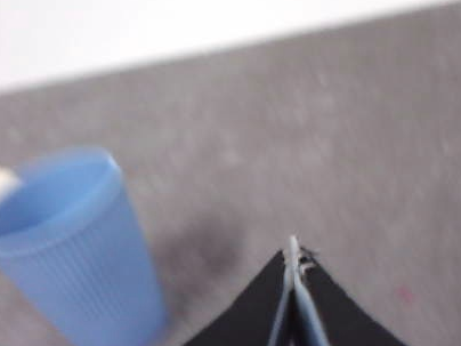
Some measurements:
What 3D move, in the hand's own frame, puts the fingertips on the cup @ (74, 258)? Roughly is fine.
11 cm to the left / 7 cm down / 11 cm forward
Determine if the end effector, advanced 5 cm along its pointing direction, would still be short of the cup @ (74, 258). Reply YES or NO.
YES
